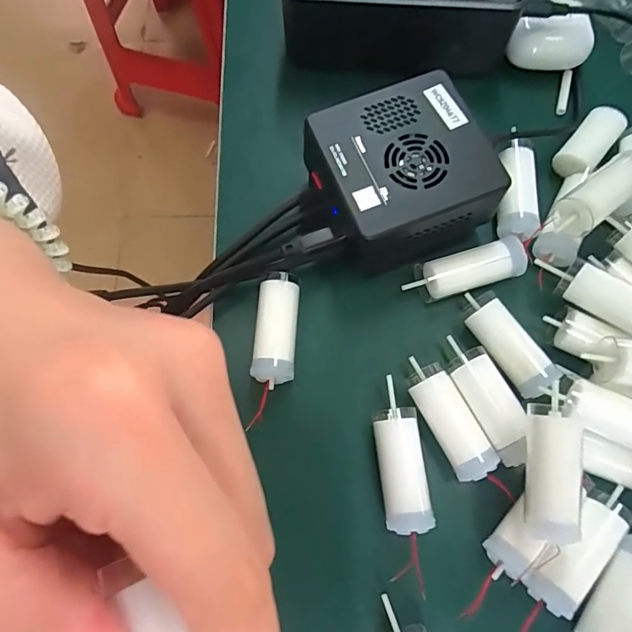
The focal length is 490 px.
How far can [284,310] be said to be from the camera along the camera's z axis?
23.8 cm

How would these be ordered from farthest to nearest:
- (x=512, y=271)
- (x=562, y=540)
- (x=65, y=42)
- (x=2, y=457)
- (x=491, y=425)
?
(x=65, y=42), (x=512, y=271), (x=491, y=425), (x=562, y=540), (x=2, y=457)

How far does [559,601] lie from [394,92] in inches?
9.44

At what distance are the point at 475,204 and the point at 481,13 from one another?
115 mm

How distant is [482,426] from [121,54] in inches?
43.73

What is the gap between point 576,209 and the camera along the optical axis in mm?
229

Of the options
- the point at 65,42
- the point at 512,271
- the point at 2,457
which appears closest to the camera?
the point at 2,457

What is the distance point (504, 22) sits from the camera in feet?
0.87

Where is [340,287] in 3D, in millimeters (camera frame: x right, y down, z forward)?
(13, -15, 262)

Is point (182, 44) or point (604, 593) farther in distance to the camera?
point (182, 44)

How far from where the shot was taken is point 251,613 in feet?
0.29

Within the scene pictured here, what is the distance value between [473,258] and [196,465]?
19.7 centimetres

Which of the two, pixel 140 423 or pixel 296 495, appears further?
pixel 296 495

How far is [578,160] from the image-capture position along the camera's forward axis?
26.4 centimetres

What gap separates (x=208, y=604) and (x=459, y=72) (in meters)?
0.31

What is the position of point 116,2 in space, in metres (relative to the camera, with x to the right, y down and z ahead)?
(-0.455, -0.715, 1.106)

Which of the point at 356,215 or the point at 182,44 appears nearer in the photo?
the point at 356,215

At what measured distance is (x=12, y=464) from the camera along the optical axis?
79 millimetres

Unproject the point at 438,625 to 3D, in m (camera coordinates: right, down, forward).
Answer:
(0.056, 0.140, 0.220)

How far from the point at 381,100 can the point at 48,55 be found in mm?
1380

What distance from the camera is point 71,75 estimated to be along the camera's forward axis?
1280 millimetres

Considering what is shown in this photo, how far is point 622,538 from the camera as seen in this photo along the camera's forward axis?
0.21 metres

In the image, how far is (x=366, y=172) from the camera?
224 millimetres
